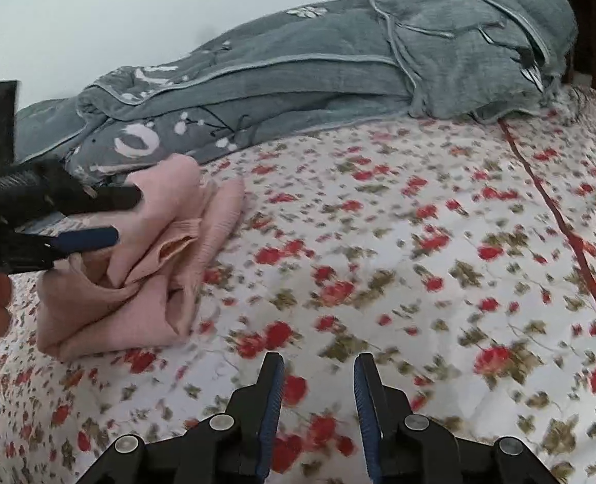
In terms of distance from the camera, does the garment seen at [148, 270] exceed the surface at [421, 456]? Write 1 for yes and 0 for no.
1
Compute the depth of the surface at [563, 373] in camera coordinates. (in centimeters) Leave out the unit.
11.0
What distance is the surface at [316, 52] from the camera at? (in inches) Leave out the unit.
16.0
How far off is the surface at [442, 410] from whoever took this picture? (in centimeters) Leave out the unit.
12.4
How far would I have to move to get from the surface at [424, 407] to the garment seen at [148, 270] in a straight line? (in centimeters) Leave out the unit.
21.9
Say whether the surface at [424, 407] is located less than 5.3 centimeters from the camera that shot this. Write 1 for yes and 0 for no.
0
